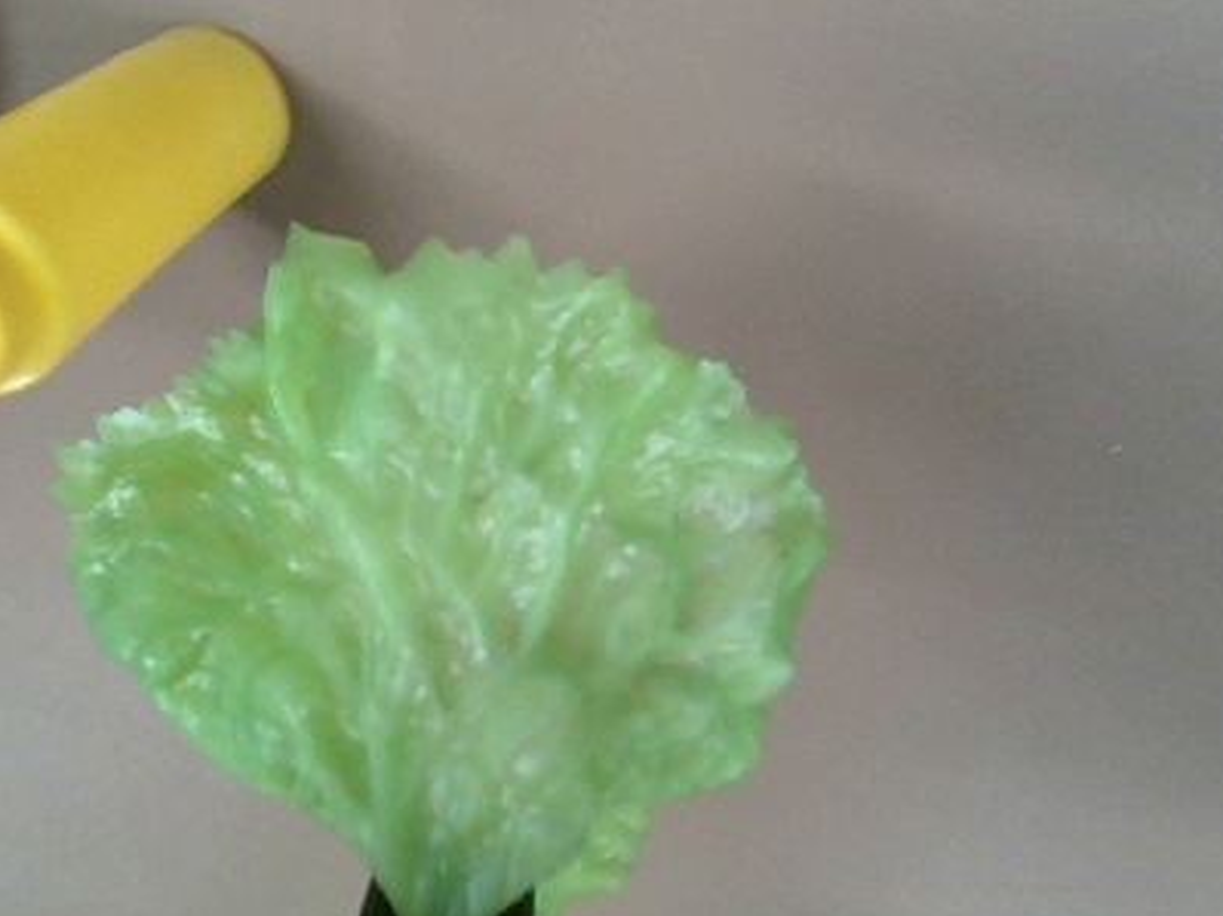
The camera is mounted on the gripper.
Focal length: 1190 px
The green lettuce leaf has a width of 8.1cm.
